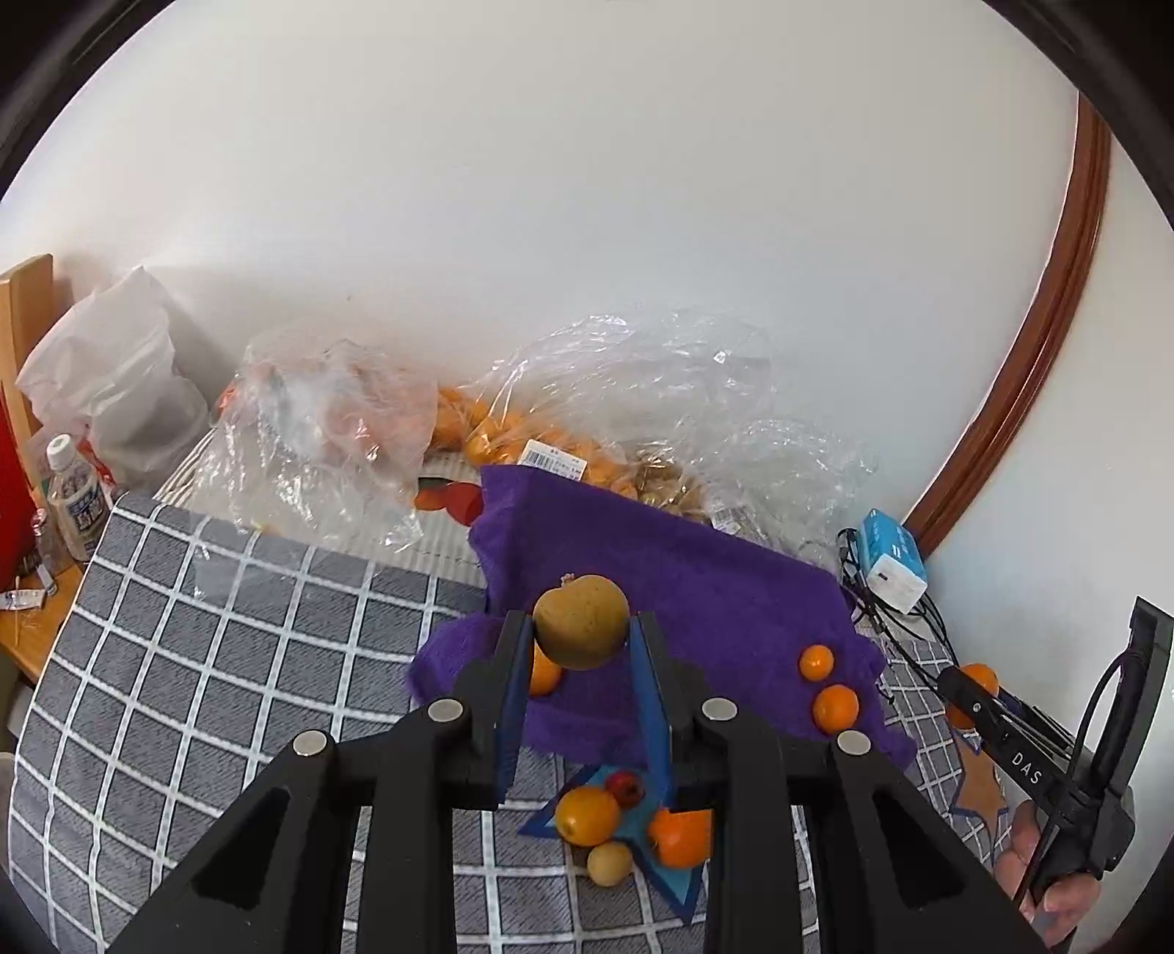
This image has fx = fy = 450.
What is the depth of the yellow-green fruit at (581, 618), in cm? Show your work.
Actual size ≈ 2.6 cm
Edges: (574, 578), (590, 667)
Apparent size = √((590 - 574)² + (667 - 578)²) = 90 px
Distance = focal length · actual size / apparent size = 450 · 2.6 / 90 = 13.0 cm
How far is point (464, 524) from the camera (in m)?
0.344
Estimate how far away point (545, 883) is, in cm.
16.7
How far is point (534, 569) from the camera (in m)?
0.322
